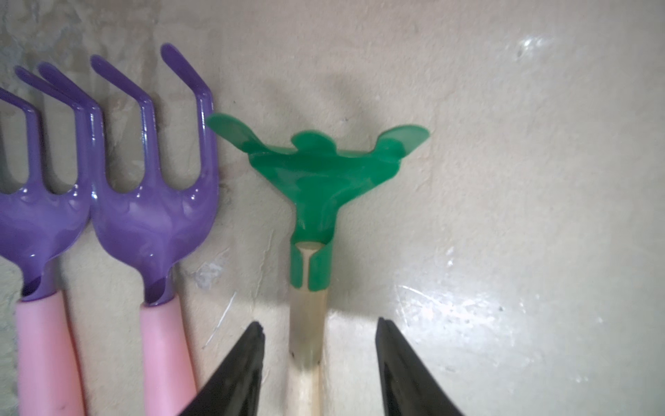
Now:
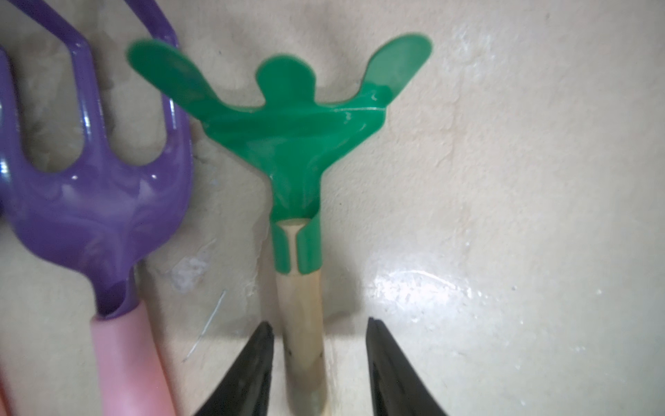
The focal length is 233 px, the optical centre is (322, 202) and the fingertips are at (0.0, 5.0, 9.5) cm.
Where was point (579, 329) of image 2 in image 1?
[580, 358]
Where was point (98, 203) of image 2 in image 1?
[151, 217]
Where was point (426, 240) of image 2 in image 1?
[409, 257]
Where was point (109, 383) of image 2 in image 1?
[150, 359]
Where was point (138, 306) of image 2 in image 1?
[174, 299]
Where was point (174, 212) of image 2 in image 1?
[204, 226]
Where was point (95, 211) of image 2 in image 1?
[149, 223]
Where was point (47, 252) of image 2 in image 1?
[115, 252]
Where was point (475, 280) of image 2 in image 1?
[460, 298]
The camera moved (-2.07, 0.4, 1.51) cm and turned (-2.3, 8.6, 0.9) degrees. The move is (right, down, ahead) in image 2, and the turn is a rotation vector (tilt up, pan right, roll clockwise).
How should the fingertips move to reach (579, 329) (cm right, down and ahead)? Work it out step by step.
Same point in image 1: (580, 358)
Lens distortion: small
Without the rotation = (580, 358) rotated by (2.3, -8.6, -0.9) degrees = (510, 322)
Parallax in x = 510 - 579 = -69 px
Pixels from centre = 510 - 322 = 188 px
Depth = (focal length * move right - pixels from centre * move ahead) / parallax = (233 * (-2.07) - 188 * 1.51) / (-69) = (-482.31 - 283.88) / (-69) = -766.19 / (-69) = 11.1 cm
Right of the camera ≈ 12.3 cm
Down from the camera ≈ 5.7 cm
From the fingertips = (right, down, depth) - fingertips = (12.3, 5.7, 11.1) - (0.0, 5.0, 9.5) = (12.3, 0.7, 1.6) cm
Is that point where the fingertips would close? no
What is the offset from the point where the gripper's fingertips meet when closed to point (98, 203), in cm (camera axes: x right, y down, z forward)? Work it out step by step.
Same point in image 1: (151, 217)
Lens distortion: small
Without the rotation = (151, 217) rotated by (2.3, -8.6, -0.9) degrees = (91, 212)
Parallax in y = 212 - 203 = 9 px, too small to triangulate
Depth ≈ 8.9 cm
Right of the camera = (x - centre x) * depth / focal length = (98 - 322) * 8.9 / 233 = -8.6 cm
Down from the camera = (y - centre y) * depth / focal length = (203 - 202) * 8.9 / 233 = 0.0 cm
From the fingertips = (right, down, depth) - fingertips = (-8.6, 0.0, 8.9) - (0.0, 5.0, 9.5) = (-8.6, -5.0, -0.6) cm
Is that point where the fingertips would close? no
